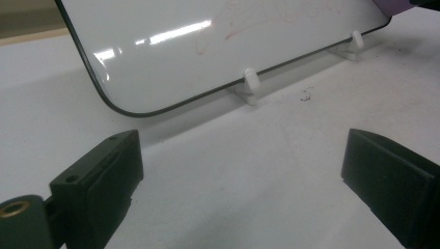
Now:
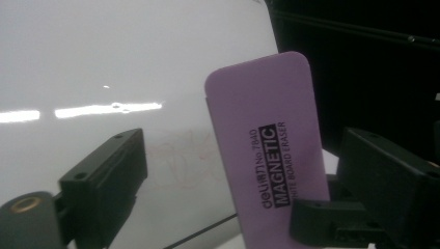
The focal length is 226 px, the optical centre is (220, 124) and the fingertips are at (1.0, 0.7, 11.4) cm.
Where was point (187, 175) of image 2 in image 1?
[287, 12]
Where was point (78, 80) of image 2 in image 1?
out of view
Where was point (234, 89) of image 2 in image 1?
out of view
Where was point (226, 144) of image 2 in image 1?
out of view
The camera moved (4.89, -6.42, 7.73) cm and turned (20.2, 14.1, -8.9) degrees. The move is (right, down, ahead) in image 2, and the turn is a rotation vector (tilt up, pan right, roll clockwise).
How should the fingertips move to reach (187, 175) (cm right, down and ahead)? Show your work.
In image 1: (287, 12)
Lens distortion: small
Without the rotation = (287, 12) rotated by (-20.2, -14.1, 8.9) degrees = (234, 108)
Parallax in y = 108 - 175 = -67 px
Pixels from centre = 108 - 124 = -16 px
Depth = (focal length * move down - pixels from centre * move ahead) / parallax = (226 * (-6.42) - (-16) * 7.73) / (-67) = (-1450.92 - (-123.68)) / (-67) = -1327.24 / (-67) = 19.8 cm
Right of the camera = (x - centre x) * depth / focal length = (187 - 220) * 19.8 / 226 = -2.9 cm
Down from the camera = (y - centre y) * depth / focal length = (175 - 124) * 19.8 / 226 = 4.5 cm
Offset = (right, down, depth) - fingertips = (-2.9, 4.5, 19.8) - (1.0, 0.7, 11.4) = (-3.9, 3.8, 8.4) cm
Is that point where the fingertips would close? no
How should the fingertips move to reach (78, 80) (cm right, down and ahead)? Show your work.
In image 1: out of view, so can't triangulate
Depth: about 15.4 cm
Right of the camera = (x - centre x) * depth / focal length = (78 - 220) * 15.4 / 226 = -9.7 cm
Down from the camera = (y - centre y) * depth / focal length = (80 - 124) * 15.4 / 226 = -3.0 cm
Offset = (right, down, depth) - fingertips = (-9.7, -3.0, 15.4) - (1.0, 0.7, 11.4) = (-10.7, -3.7, 4.0) cm
Is that point where the fingertips would close? no
